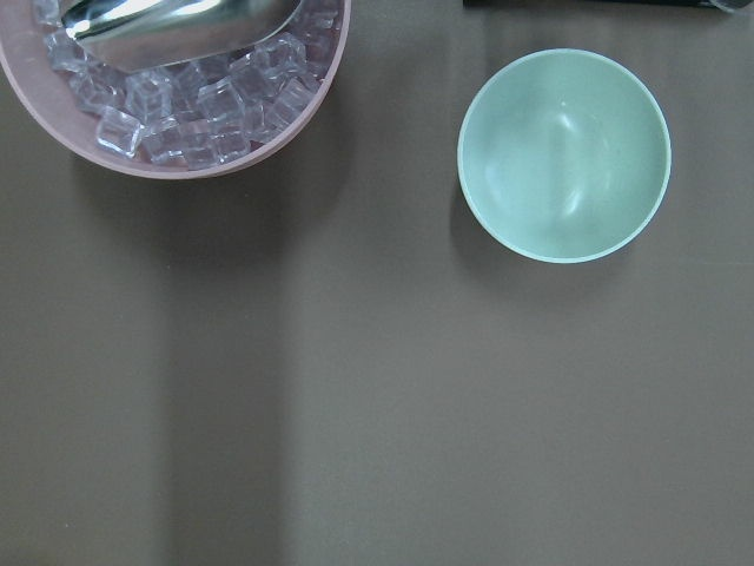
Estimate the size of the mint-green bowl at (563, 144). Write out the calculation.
Physical size ≈ 13.7 cm
Opposite edges: (457, 156), (670, 156)
Apparent size = 670 − 457 = 213 px
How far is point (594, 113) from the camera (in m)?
0.380
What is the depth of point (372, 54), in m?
0.399
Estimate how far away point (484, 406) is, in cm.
40.1
